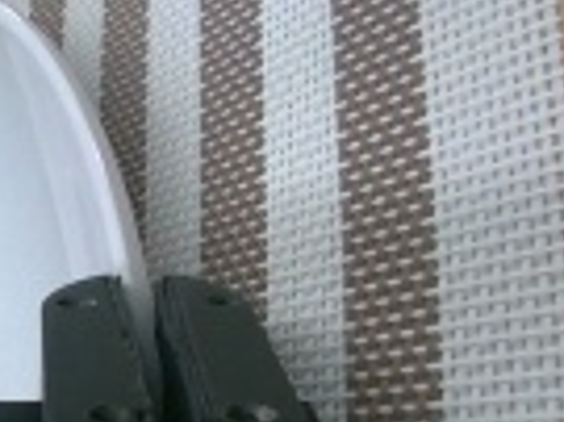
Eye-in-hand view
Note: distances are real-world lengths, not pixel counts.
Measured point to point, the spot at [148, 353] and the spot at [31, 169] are 0.057 meters apart.
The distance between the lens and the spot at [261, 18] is 0.126 meters.
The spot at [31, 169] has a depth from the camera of 0.137 meters.
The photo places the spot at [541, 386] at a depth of 0.088 meters.
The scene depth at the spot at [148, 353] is 0.091 meters.
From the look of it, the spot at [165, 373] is 0.088 meters from the camera.
